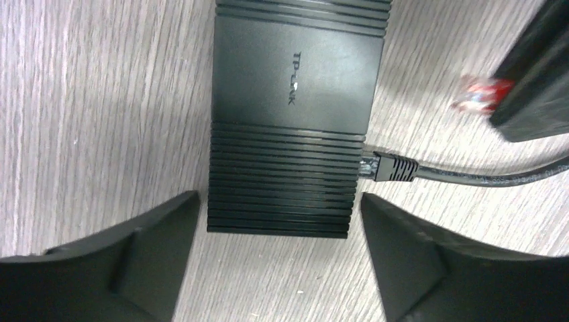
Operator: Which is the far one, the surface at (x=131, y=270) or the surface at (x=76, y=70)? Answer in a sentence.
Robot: That's the surface at (x=76, y=70).
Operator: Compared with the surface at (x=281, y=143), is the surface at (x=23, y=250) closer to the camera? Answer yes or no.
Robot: No.
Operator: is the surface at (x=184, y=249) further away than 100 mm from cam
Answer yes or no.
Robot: Yes.
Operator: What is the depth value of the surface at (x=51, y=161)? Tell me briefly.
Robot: Roughly 139 mm from the viewpoint.
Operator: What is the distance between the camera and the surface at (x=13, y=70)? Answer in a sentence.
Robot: That's 126 mm.
